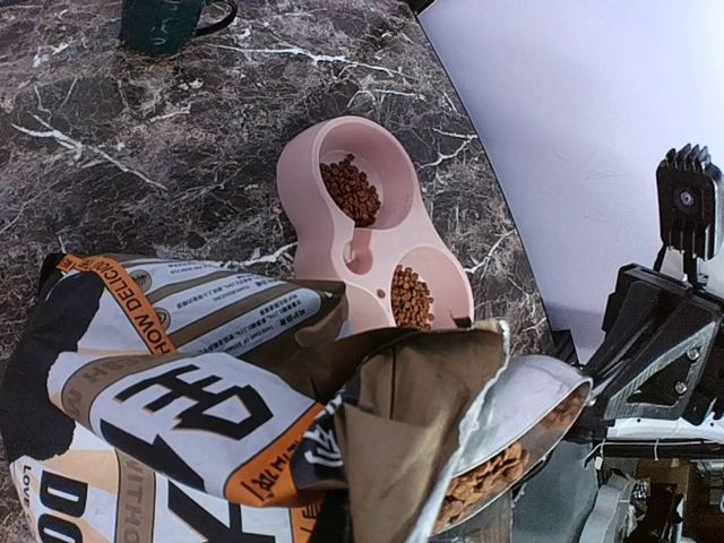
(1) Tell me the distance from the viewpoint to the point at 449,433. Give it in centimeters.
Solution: I'd say 7.8 cm.
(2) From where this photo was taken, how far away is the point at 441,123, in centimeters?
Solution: Estimated at 56.7 cm.
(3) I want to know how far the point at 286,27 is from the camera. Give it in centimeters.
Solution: 43.4 cm from the camera.
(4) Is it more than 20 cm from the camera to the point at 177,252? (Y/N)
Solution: Y
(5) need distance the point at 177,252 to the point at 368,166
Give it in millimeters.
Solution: 238 mm or so.
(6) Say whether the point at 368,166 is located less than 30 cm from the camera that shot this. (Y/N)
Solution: N
